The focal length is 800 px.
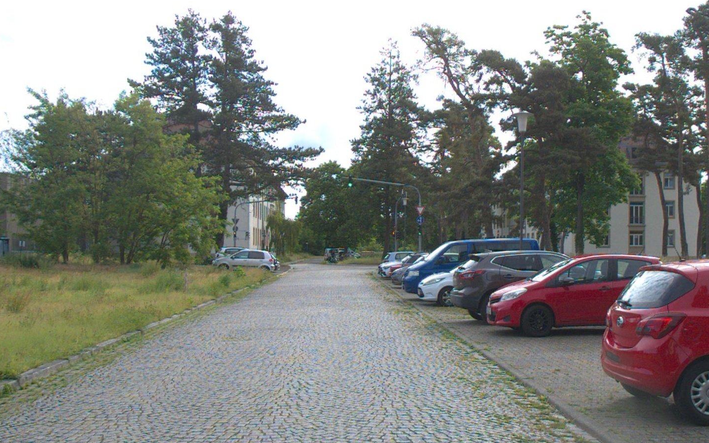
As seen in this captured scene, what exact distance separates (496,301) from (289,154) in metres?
54.5

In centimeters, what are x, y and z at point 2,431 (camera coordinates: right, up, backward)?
(-312, -178, -721)

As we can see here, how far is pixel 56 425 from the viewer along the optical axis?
24.3 feet

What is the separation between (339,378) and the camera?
9.59 metres

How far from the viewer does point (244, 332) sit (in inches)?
606

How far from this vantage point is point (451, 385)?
9.19 m

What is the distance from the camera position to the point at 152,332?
16.0 metres

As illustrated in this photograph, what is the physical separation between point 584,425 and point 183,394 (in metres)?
4.18

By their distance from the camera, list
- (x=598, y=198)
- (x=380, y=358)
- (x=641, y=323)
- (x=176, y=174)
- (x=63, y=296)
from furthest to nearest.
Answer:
(x=598, y=198) > (x=176, y=174) > (x=63, y=296) > (x=380, y=358) > (x=641, y=323)

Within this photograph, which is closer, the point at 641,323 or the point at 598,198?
the point at 641,323

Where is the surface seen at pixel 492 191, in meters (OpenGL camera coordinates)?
(8.74, 1.83, -50.21)

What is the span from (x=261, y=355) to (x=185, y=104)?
199 ft

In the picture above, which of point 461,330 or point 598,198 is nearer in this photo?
point 461,330

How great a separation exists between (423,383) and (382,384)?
51 centimetres

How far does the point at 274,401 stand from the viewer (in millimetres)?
8022

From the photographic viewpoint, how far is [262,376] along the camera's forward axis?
32.2 ft

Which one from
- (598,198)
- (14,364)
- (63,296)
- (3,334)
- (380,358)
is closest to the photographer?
(14,364)

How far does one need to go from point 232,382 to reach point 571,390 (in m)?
3.98

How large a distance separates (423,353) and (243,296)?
1725 cm

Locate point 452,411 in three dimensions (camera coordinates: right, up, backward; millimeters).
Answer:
(959, -1769, -7722)

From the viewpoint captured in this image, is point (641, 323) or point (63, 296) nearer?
point (641, 323)

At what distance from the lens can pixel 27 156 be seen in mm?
45581

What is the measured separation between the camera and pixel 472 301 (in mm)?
17550
